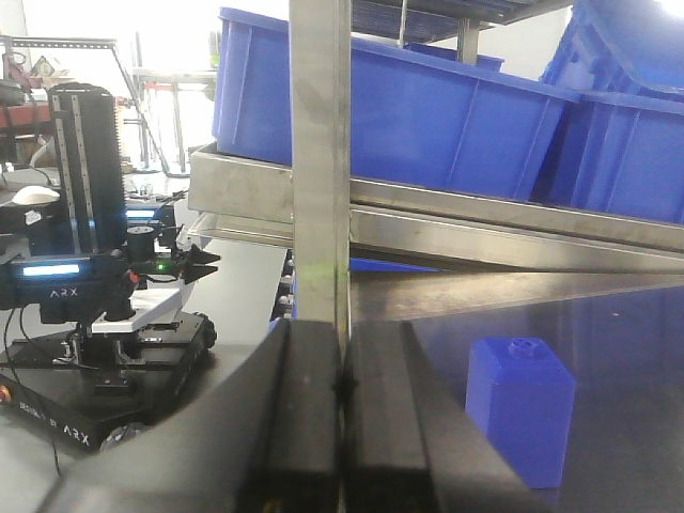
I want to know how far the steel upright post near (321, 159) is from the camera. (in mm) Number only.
568

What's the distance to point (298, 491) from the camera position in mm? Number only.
69

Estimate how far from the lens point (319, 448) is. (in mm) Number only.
74

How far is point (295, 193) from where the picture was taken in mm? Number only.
572

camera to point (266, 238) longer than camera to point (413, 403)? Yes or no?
Yes

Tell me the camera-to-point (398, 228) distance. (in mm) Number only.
604

